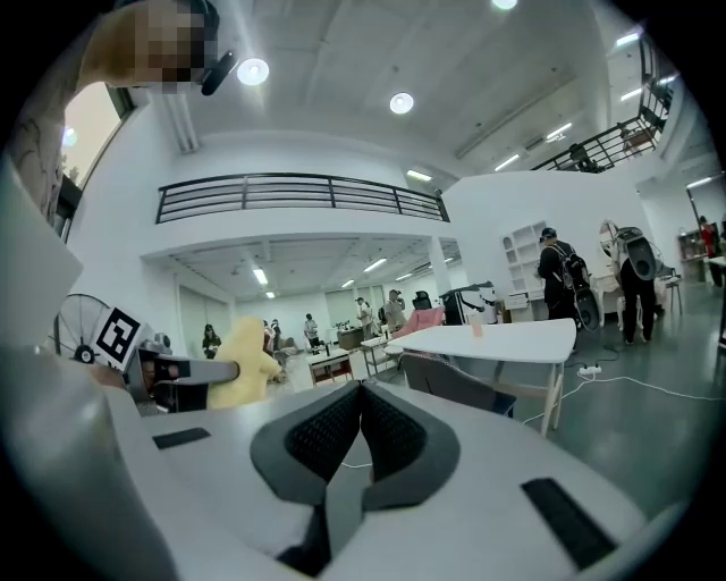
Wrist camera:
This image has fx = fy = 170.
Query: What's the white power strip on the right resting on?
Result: The power strip is on the floor.
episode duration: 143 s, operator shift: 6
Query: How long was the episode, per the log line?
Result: The episode lasted 143 s.
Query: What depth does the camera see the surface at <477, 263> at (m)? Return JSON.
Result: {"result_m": 3.55}
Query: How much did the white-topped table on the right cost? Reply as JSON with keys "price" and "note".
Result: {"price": null, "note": "can't tell the price from the photo"}
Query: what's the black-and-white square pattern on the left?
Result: a fiducial marker tag
